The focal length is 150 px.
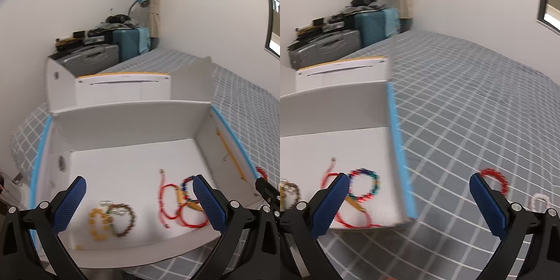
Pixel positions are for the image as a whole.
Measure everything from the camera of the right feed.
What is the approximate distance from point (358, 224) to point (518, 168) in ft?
1.208

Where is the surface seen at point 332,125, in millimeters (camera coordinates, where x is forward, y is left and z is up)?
(297, 199, 32)

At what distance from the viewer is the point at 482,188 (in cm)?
9.1

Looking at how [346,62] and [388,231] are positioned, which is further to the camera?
[346,62]

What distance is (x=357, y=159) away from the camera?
0.276 meters

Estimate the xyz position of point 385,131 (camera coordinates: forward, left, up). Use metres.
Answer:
(0.331, 0.079, 0.018)

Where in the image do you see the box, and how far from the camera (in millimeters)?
[399, 160], 160 millimeters

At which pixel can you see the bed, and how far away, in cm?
(480,97), 51.0 cm

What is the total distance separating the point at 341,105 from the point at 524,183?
444 millimetres

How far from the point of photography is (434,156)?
30.7 centimetres

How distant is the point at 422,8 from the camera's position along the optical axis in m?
0.856

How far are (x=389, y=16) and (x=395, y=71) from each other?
670 millimetres

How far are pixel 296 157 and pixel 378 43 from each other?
0.874 m

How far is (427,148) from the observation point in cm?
31.9

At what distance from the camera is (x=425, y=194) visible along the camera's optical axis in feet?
0.831

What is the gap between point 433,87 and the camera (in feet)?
1.676

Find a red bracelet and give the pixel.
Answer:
[495, 180]

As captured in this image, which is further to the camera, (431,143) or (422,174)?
(431,143)

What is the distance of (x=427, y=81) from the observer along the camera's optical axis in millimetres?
537

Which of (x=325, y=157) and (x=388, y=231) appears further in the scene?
(x=325, y=157)
